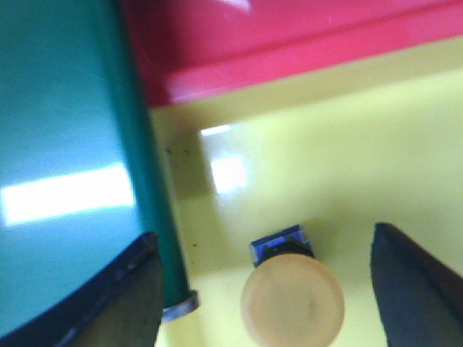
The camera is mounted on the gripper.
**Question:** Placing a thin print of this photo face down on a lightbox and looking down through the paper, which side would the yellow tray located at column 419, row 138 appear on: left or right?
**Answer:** left

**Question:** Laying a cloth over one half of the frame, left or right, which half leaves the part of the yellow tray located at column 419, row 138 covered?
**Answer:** right

